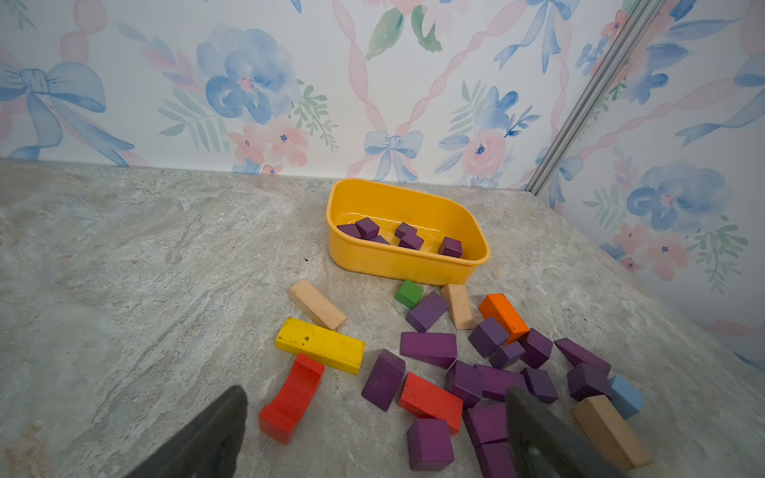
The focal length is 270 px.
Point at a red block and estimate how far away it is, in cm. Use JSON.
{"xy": [280, 415], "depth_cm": 21.2}
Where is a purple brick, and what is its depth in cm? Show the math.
Location: (383, 382)
Endpoints: (370, 373), (398, 387)
Span in the image = √((398 − 370)² + (387 − 373)²) = 31 px
Actual span ≈ 3.0 cm
Depth = focal length × actual span / span in the image = 270 × 3.0 / 31 = 26.1 cm
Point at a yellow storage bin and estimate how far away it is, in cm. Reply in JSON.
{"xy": [359, 198], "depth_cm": 46.8}
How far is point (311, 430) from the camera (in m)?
0.235
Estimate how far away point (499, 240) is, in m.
0.550
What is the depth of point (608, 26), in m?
0.612
